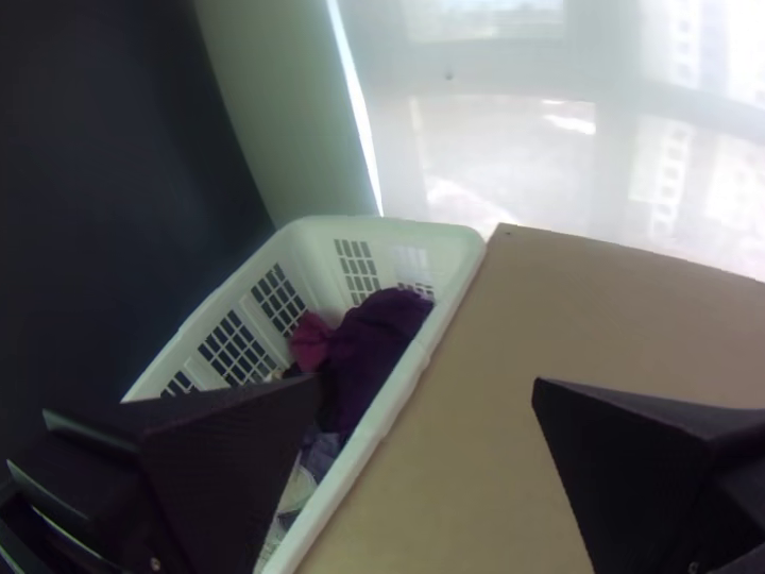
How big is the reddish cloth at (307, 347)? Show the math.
Actual span ≈ 10.2 cm
Endpoints: (299, 366), (321, 320)
Apparent span = √((321 - 299)² + (366 - 320)²) = 51 px
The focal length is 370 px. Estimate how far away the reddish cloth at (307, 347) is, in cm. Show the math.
Distance = focal length × actual span / apparent span = 370 × 10.2 / 51 = 74.0 cm
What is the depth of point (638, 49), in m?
0.41
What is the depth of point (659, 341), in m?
0.34
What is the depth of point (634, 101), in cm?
47.9
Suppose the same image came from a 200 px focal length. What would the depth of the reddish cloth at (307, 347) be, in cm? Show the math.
Distance = focal length × actual span / apparent span = 200 × 10.2 / 51 = 40.0 cm
